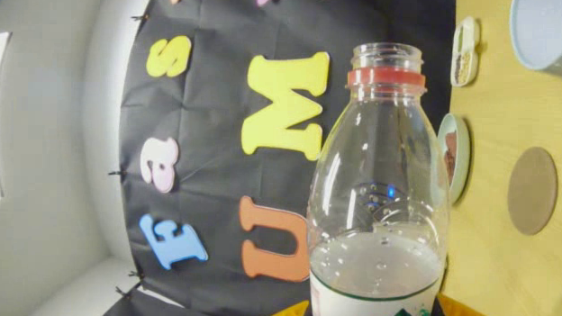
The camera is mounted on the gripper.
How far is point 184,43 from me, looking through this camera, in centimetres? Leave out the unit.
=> 110.3
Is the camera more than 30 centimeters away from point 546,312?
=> No
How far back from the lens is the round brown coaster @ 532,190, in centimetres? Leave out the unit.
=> 22.0
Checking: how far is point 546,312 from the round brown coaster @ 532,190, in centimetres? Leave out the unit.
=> 14.9
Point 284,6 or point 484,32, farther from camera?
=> point 284,6
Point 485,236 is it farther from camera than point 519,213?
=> Yes
